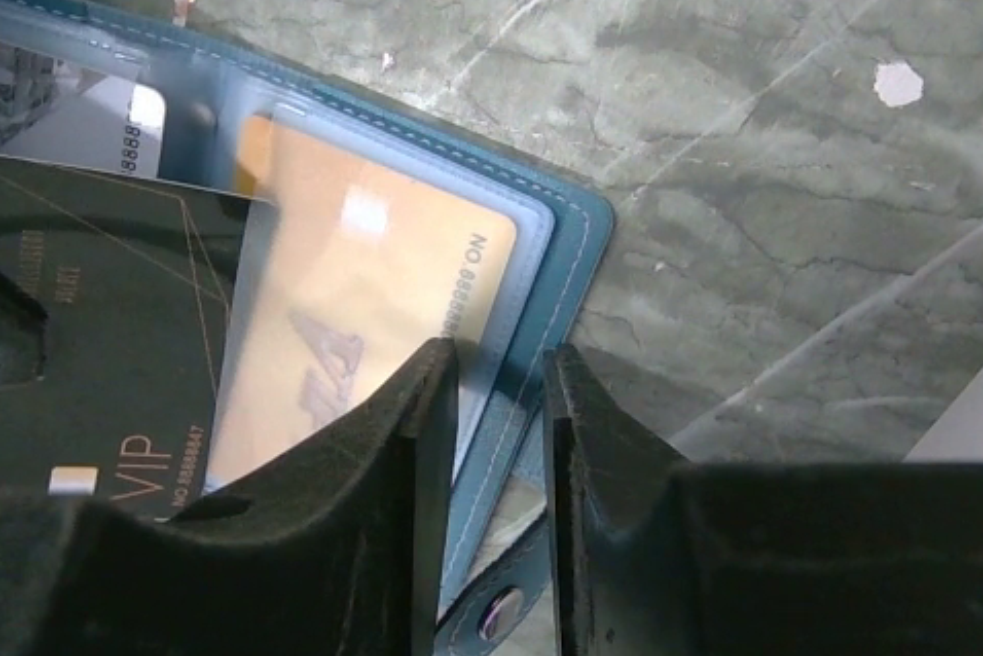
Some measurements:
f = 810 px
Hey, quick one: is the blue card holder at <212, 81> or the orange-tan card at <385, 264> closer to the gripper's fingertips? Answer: orange-tan card
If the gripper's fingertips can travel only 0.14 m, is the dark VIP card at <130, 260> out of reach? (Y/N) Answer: N.
